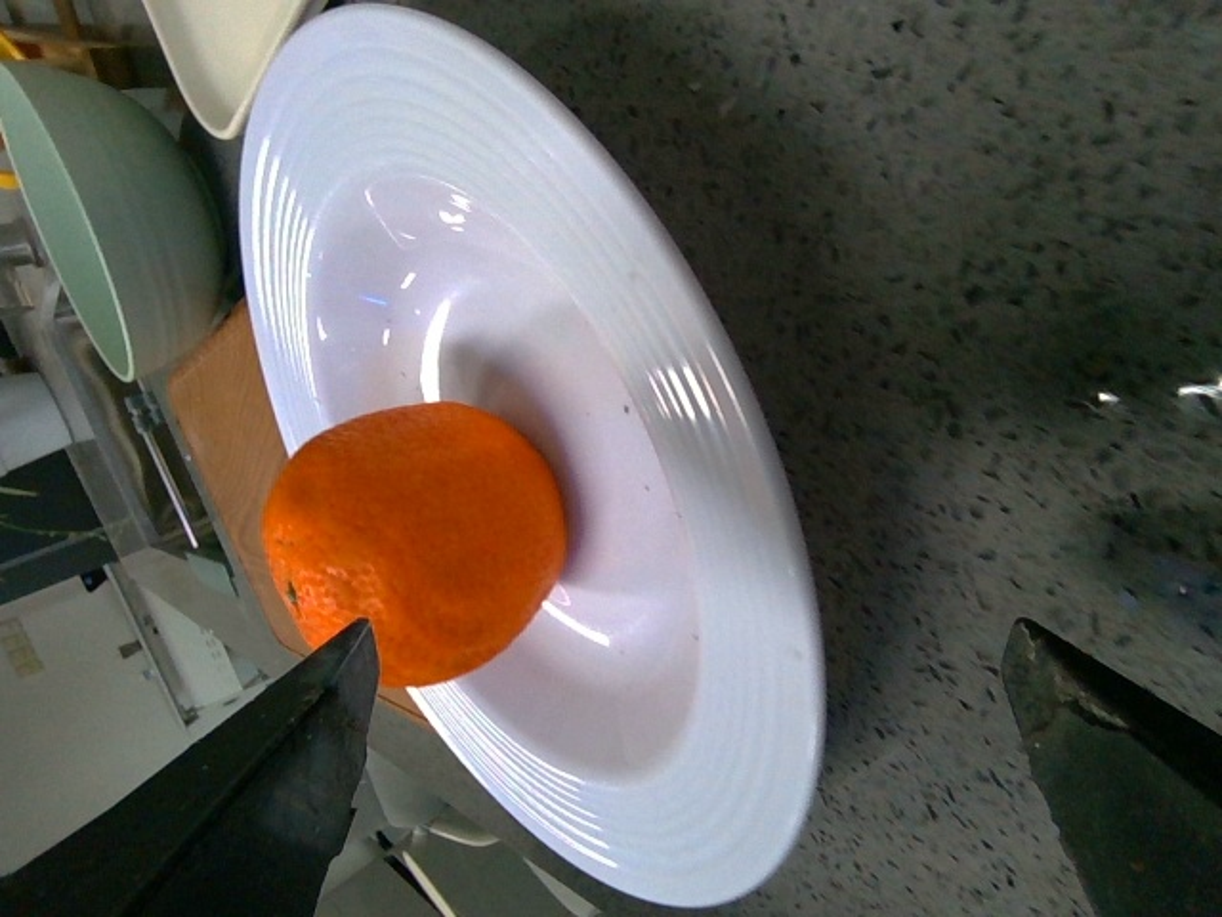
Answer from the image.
1. teleop here, will the orange at (413, 520) fit between the pads at 4.2 in open? (yes/no)
Yes
